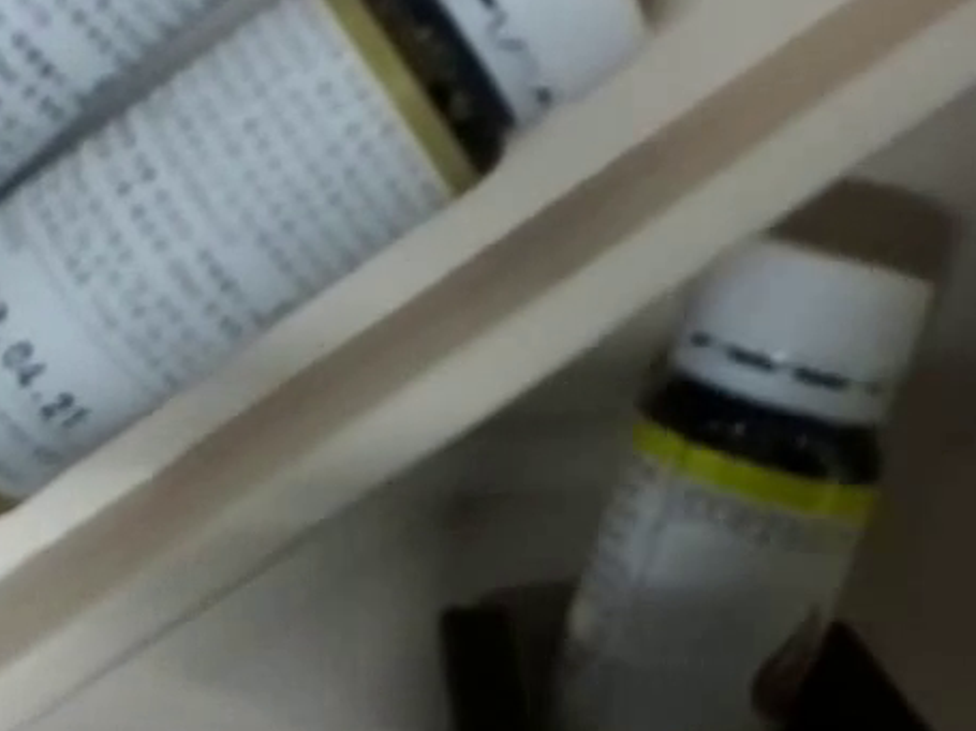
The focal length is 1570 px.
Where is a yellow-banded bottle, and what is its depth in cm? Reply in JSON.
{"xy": [713, 588], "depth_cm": 14.2}
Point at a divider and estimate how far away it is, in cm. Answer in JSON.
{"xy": [164, 549], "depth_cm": 14.9}
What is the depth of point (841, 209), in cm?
15.4
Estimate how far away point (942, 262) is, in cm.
15.6
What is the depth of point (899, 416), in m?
0.161
